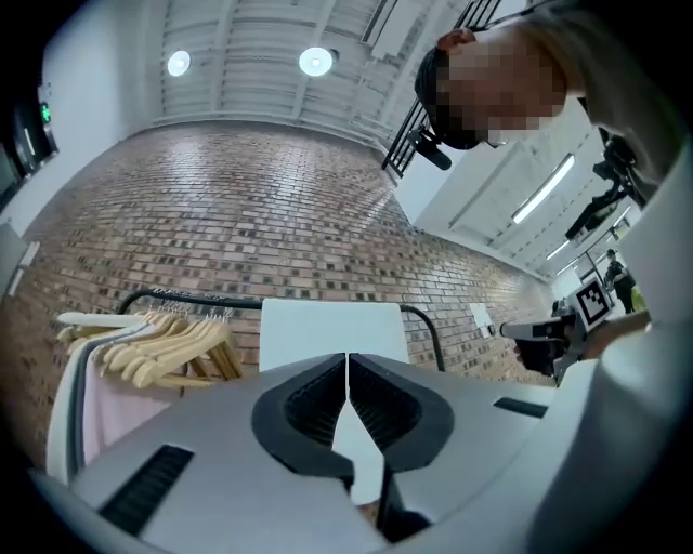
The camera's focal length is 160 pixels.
| closer one (the cloth @ x=330, y=326, the spot at x=348, y=165) | cloth @ x=330, y=326 |
| depth of the spot at x=392, y=253 (inches) | 46.7 |
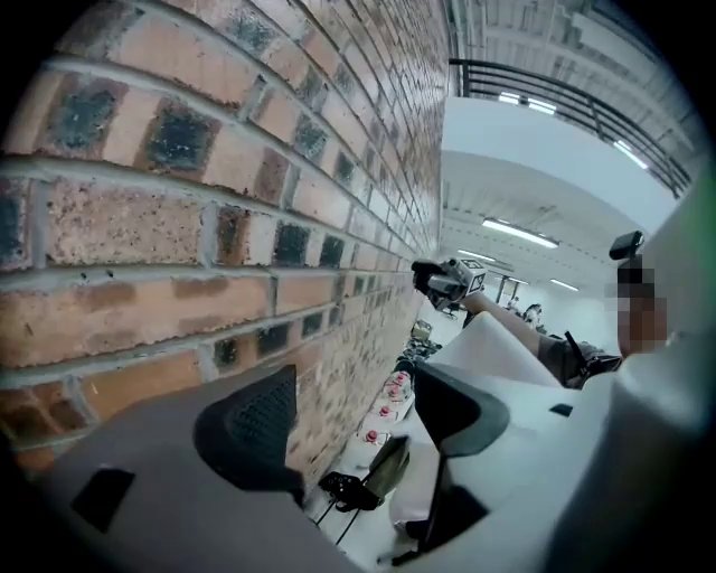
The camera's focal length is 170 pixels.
| closer one (the spot at x=260, y=358, the spot at x=452, y=151) | spot at x=260, y=358 |
| depth of the spot at x=458, y=292 (inches) | 14.9 |
